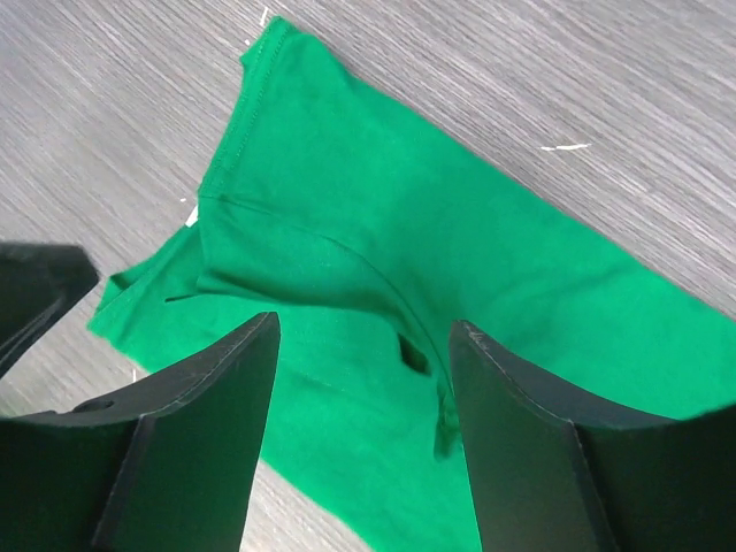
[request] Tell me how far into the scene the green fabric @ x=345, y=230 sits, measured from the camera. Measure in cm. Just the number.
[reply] 25
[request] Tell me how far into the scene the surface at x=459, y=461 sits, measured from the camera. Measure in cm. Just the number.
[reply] 24
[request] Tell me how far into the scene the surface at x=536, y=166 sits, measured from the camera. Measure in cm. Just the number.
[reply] 23
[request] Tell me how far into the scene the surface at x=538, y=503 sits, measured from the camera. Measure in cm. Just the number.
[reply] 7
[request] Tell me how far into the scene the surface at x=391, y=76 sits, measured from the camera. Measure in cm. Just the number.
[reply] 25
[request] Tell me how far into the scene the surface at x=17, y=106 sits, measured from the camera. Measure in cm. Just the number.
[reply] 30
